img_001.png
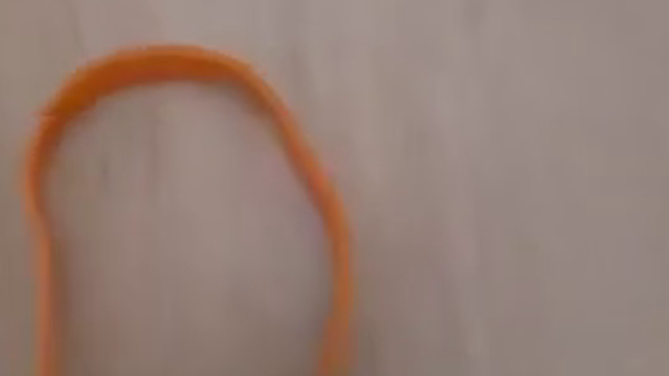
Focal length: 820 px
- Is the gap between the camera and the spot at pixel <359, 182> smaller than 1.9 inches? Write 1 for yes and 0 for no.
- 0
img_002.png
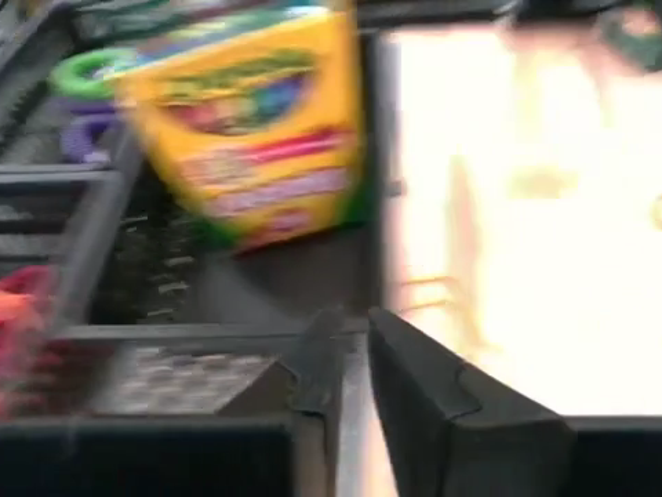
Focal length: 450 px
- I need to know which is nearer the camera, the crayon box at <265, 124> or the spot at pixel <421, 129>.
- the crayon box at <265, 124>
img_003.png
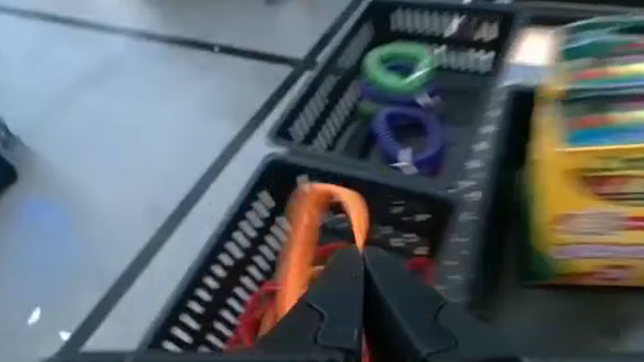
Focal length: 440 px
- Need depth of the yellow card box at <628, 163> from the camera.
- 6.0 inches
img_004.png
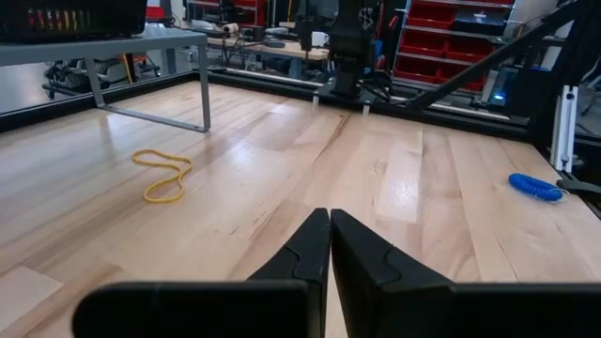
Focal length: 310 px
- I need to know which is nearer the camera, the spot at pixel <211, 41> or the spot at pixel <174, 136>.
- the spot at pixel <174, 136>
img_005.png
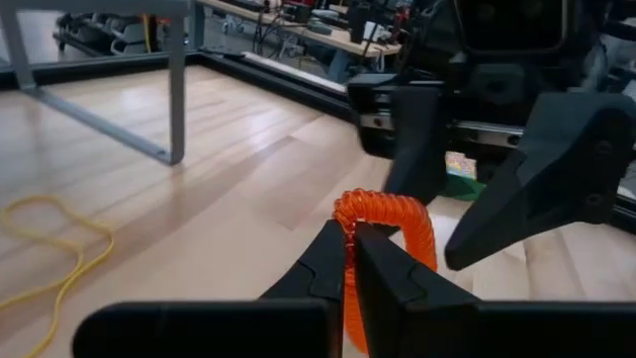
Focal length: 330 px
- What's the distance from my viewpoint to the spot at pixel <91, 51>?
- 102.7 inches
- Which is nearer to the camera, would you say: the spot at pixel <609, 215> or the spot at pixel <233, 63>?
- the spot at pixel <609, 215>
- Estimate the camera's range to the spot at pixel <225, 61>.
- 22.0 inches
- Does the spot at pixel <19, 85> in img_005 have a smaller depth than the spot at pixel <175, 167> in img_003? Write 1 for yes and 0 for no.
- 1
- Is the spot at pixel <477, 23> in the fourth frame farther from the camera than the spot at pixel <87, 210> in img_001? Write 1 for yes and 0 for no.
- 1
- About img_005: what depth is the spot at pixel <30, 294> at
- 6.6 inches
